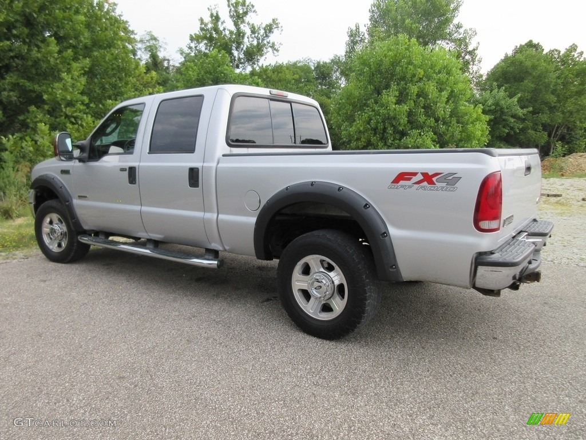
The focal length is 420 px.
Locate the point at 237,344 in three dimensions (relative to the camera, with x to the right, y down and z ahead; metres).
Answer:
(-0.43, 0.98, 3.28)

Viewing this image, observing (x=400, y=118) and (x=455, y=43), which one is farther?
(x=455, y=43)

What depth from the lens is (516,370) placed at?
286 centimetres

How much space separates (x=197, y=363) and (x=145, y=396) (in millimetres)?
459

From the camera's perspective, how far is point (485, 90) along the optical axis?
34844mm

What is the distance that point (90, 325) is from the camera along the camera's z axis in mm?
3621

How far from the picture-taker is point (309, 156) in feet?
10.8

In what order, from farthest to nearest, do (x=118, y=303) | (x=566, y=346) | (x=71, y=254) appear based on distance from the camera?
1. (x=71, y=254)
2. (x=118, y=303)
3. (x=566, y=346)

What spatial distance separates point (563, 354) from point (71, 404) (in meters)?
3.37

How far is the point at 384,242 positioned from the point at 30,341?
2.89 m

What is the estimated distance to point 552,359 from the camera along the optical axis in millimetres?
2994

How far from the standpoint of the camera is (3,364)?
9.79 feet

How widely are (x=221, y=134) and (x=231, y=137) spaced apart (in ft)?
0.40

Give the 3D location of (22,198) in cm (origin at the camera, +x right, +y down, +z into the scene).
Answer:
(-612, -48, 941)

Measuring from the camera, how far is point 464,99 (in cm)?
1266

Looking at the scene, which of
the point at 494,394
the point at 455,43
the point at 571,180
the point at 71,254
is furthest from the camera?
the point at 455,43

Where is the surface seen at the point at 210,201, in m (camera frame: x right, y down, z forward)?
(-0.76, -0.17, 3.84)

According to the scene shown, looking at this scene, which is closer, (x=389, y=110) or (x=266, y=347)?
(x=266, y=347)

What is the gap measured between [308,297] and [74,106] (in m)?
10.6

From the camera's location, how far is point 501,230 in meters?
2.72

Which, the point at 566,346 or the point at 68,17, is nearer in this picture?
the point at 566,346

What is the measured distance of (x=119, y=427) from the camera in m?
2.31

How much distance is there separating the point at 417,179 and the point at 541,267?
3.67 metres
